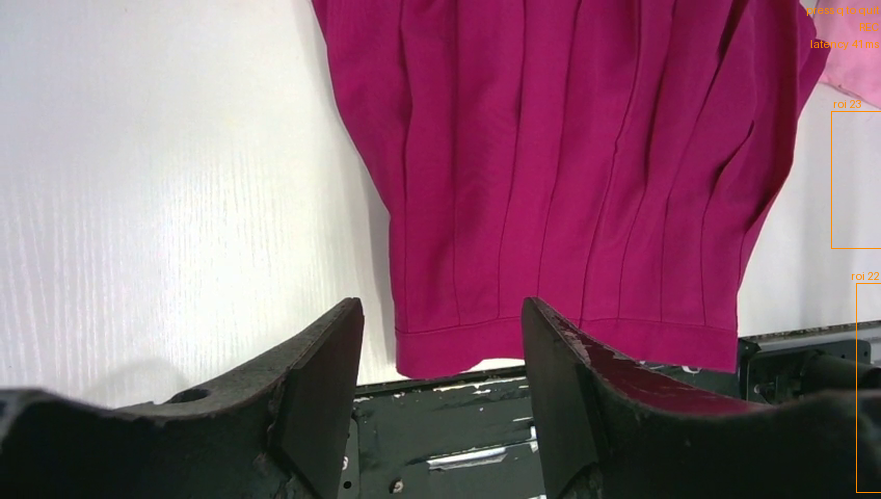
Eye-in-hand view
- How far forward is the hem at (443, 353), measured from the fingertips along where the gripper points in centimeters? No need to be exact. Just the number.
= 8
